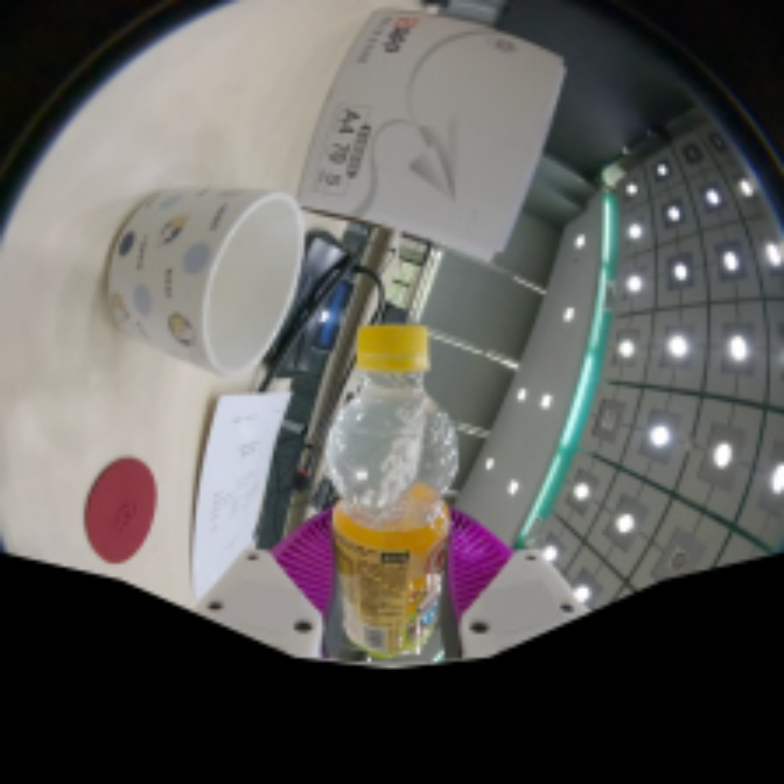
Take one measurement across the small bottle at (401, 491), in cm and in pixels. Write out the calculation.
True size ≈ 3.6 cm
Opposite edges: (341, 491), (442, 491)
Size in the image = 442 - 341 = 101 px
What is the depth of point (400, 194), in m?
0.25
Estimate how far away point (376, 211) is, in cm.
27.0
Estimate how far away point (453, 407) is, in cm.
524.7
